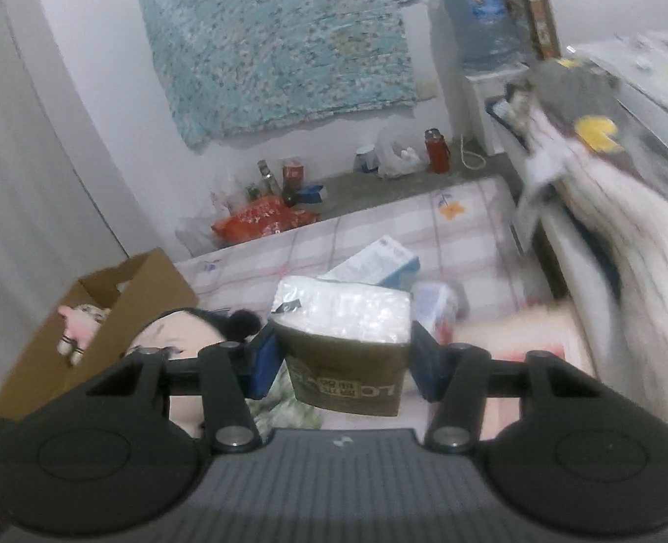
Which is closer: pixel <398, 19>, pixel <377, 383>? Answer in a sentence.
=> In the comparison between pixel <398, 19> and pixel <377, 383>, the closer to the camera is pixel <377, 383>.
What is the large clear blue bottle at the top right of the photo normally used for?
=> It is normally used for holding drinking water.
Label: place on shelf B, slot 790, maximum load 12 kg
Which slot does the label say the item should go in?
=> The label says it should go in slot 790.
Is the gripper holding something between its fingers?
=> Yes, the gripper is holding a package.
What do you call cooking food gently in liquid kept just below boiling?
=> Simmering.
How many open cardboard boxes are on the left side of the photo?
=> Just one.
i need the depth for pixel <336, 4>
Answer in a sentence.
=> The image puts pixel <336, 4> at a depth of 131.1cm.
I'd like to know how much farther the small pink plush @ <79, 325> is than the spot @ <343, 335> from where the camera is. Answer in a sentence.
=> The range offset of the small pink plush @ <79, 325> beyond the spot @ <343, 335> is 43.2cm.
